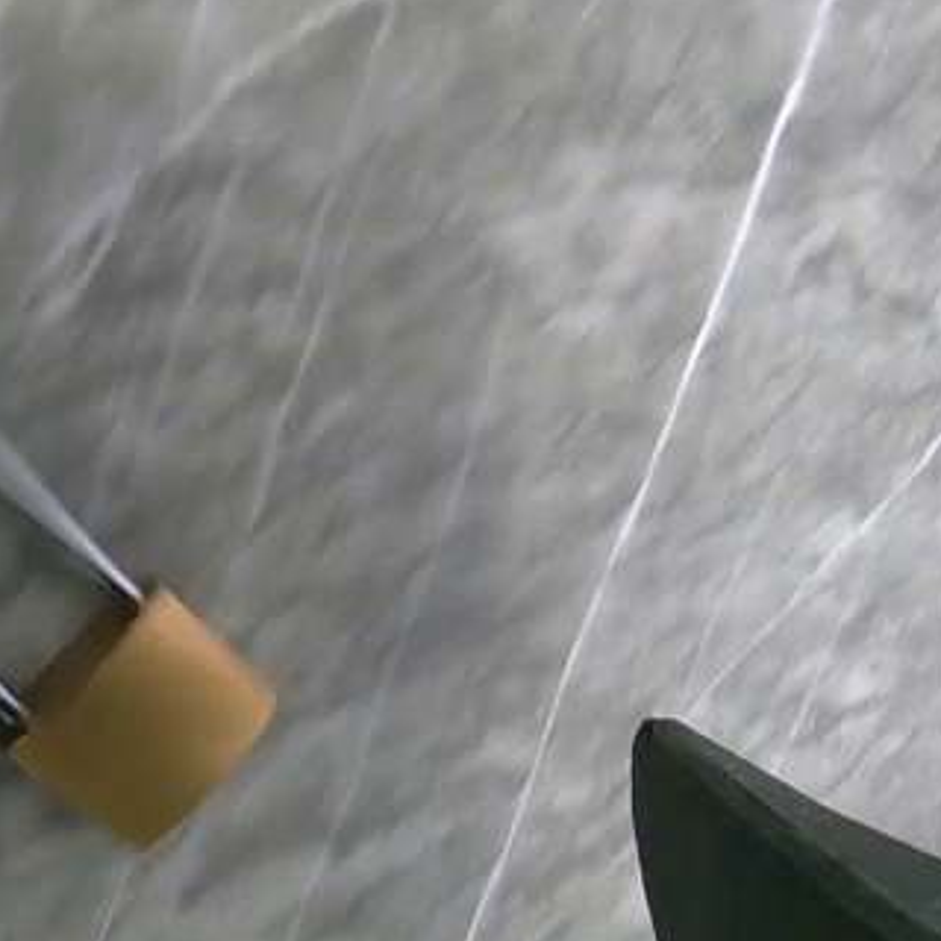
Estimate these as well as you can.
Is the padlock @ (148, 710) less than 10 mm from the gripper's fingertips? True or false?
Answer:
False.
